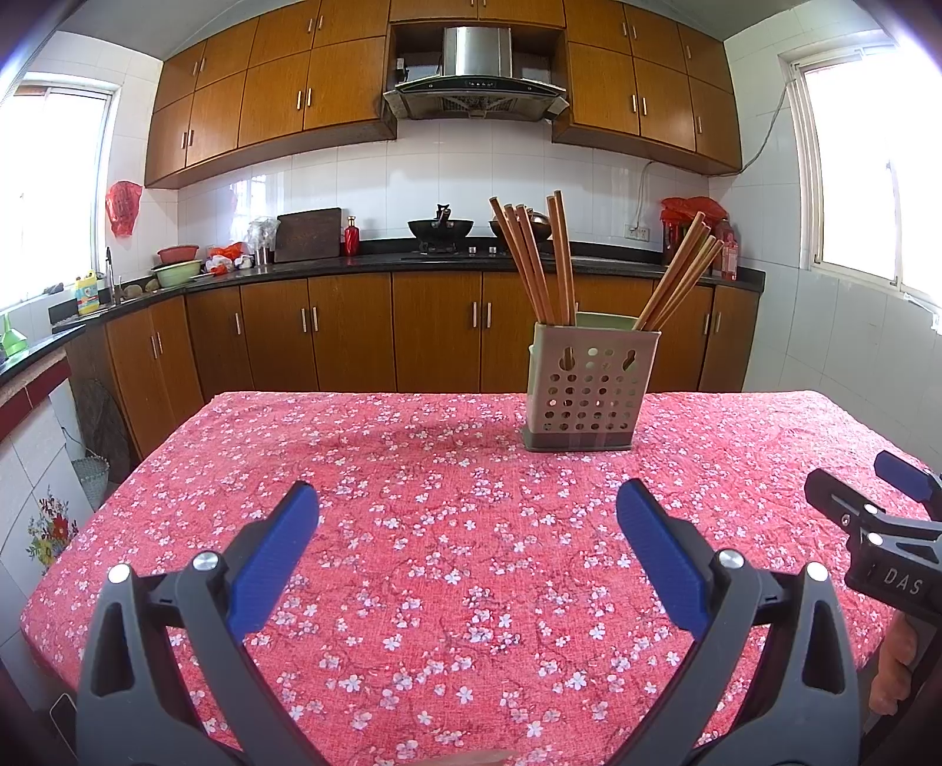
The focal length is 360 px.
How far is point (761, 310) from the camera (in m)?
1.436
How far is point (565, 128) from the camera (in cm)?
141.8
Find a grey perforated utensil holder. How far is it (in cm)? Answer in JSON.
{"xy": [590, 370], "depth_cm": 34.0}
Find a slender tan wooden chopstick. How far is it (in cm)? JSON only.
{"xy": [521, 211], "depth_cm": 24.7}
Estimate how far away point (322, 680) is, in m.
0.139
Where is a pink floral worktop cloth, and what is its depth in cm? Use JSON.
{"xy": [469, 599], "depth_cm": 20.6}
